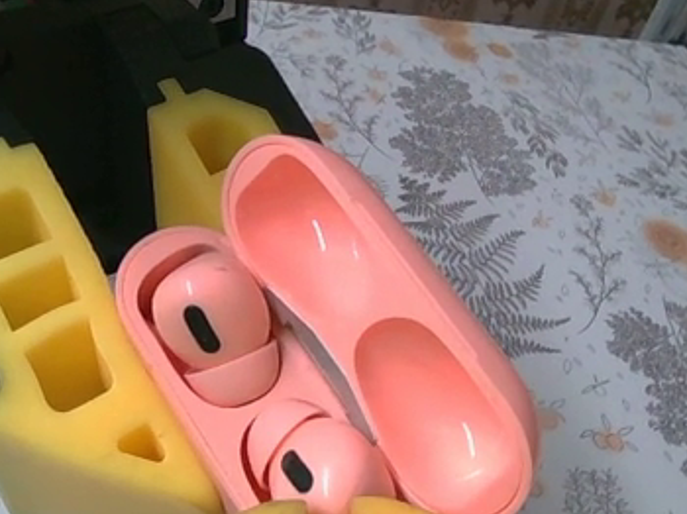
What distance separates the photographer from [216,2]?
16.0cm

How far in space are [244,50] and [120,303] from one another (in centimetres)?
5.4

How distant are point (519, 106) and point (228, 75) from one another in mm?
516

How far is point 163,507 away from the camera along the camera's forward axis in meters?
0.10

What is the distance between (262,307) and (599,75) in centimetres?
64.4

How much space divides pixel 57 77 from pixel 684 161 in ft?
1.87

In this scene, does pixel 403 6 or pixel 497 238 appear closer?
pixel 497 238

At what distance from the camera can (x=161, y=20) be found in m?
0.14

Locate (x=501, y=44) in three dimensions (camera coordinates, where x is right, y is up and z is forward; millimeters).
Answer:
(140, 189, 681)

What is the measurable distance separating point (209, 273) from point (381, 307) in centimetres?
2.3

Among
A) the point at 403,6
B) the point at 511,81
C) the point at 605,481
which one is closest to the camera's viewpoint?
the point at 605,481

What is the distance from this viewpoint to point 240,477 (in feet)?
0.33

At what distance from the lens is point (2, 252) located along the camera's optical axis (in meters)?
0.11

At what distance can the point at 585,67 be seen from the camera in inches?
26.86

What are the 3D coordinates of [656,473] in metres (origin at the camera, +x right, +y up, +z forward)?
(0.159, -0.110, 0.394)

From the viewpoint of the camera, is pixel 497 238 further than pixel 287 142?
Yes

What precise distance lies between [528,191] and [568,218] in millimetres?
33

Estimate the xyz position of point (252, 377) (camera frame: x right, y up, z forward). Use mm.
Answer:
(-12, -16, 103)

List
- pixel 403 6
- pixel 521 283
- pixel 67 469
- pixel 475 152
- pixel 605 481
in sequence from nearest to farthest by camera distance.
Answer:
pixel 67 469
pixel 605 481
pixel 521 283
pixel 475 152
pixel 403 6

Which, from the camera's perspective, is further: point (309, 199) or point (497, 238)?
point (497, 238)

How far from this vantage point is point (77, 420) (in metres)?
0.10

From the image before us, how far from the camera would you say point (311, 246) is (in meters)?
0.11

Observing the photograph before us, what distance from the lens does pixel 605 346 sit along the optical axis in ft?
1.47
